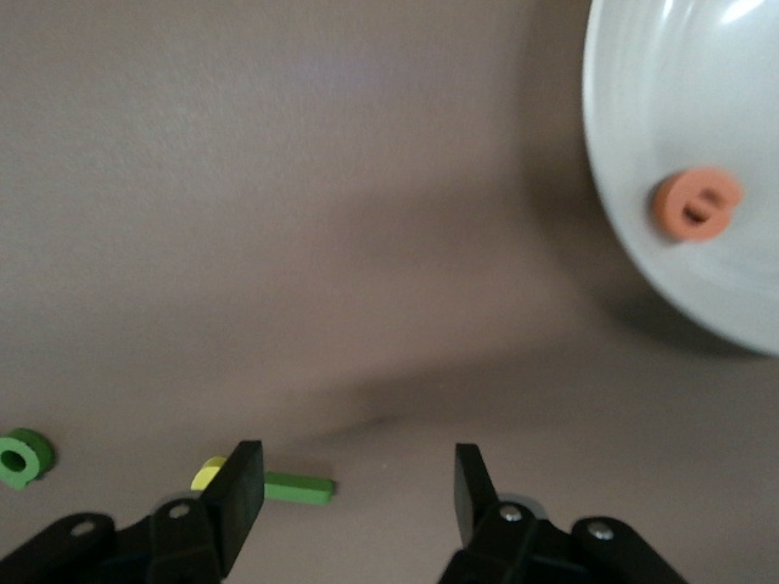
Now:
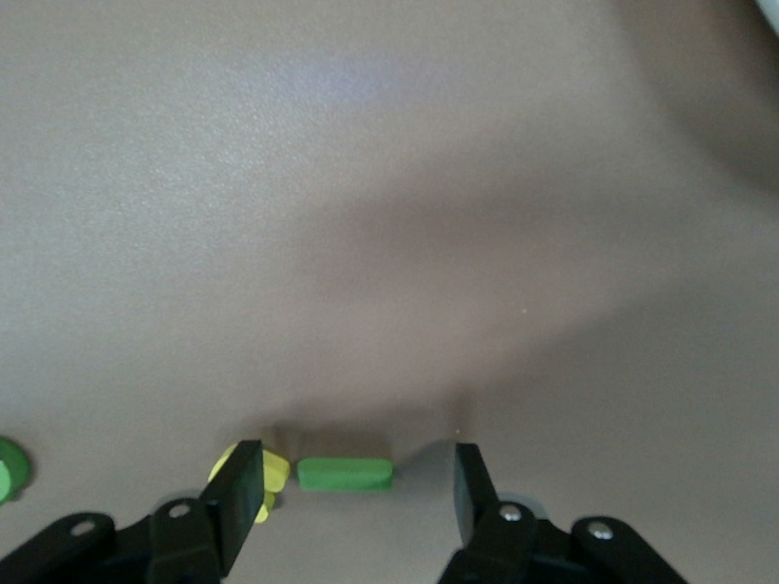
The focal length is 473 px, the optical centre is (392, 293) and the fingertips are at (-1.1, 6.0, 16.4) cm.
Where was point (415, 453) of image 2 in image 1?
[351, 473]
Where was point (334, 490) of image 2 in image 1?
[286, 499]
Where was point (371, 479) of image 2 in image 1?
[315, 494]
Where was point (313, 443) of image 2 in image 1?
[274, 460]
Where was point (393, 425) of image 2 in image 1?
[338, 446]
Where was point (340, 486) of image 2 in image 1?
[291, 497]
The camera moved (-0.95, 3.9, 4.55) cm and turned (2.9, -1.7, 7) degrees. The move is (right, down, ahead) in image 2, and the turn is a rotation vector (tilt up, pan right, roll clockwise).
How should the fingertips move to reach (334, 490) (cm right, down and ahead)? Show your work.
Match in image 1: (286, 499)
Lens distortion: small
With the camera's turn undone = (286, 499) rotated by (-2.9, 1.7, -7) degrees = (326, 538)
Disparity in y = 538 - 490 = 48 px
Pixels from centre = 538 - 293 = 245 px
Depth = (focal length * move down - pixels from centre * move ahead) / disparity = (473 * 3.9 - 245 * 4.55) / 48 = (1844.7 - 1114.75) / 48 = 729.95 / 48 = 15.2 cm
Right of the camera = (x - centre x) * depth / focal length = (334 - 392) * 15.2 / 473 = -1.9 cm
Down from the camera = (y - centre y) * depth / focal length = (490 - 293) * 15.2 / 473 = 6.3 cm
Offset = (right, down, depth) - fingertips = (-1.9, 6.3, 15.2) - (-1.1, 6.0, 16.4) = (-0.8, 0.3, -1.2) cm
Between the fingers? yes
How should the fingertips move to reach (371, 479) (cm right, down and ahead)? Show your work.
Match in image 1: (315, 494)
Lens distortion: small
With the camera's turn undone = (315, 494) rotated by (-2.9, 1.7, -7) degrees = (355, 529)
Disparity in y = 529 - 479 = 50 px
Pixels from centre = 529 - 293 = 236 px
Depth = (focal length * move down - pixels from centre * move ahead) / disparity = (473 * 3.9 - 236 * 4.55) / 50 = (1844.7 - 1073.8) / 50 = 770.9 / 50 = 15.4 cm
Right of the camera = (x - centre x) * depth / focal length = (371 - 392) * 15.4 / 473 = -0.7 cm
Down from the camera = (y - centre y) * depth / focal length = (479 - 293) * 15.4 / 473 = 6.1 cm
Offset = (right, down, depth) - fingertips = (-0.7, 6.1, 15.4) - (-1.1, 6.0, 16.4) = (0.4, 0.1, -1.0) cm
Between the fingers? yes
